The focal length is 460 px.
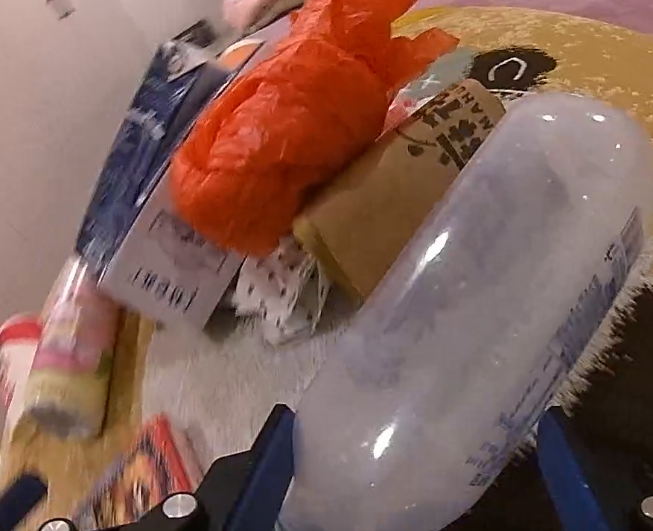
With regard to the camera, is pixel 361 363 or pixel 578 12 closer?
pixel 361 363

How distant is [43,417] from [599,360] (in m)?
0.27

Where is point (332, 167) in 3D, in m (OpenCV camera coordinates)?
(0.001, -0.032, 0.149)

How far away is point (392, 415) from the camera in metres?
0.10

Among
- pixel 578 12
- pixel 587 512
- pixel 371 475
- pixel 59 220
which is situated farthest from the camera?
pixel 59 220

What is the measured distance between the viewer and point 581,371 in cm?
12.2

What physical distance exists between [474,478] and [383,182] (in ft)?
0.32

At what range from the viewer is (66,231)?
1277mm

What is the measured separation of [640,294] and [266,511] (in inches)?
5.04

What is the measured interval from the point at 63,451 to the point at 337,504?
0.808ft

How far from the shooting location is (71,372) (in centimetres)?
22.1

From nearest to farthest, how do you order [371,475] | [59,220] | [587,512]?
[587,512], [371,475], [59,220]

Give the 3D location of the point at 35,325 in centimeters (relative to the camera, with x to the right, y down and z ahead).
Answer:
(-23.3, 4.0, 30.8)

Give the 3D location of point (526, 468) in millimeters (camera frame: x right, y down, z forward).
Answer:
(57, 60, 116)

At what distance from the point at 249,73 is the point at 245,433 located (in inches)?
5.44

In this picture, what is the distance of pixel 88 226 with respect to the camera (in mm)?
244

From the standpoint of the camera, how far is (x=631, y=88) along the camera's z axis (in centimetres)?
17.4

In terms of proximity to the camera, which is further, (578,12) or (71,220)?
(71,220)

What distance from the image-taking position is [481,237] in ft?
0.35

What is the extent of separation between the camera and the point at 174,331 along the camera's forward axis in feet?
0.81

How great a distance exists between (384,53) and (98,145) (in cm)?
171.0

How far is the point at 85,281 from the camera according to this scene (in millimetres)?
265
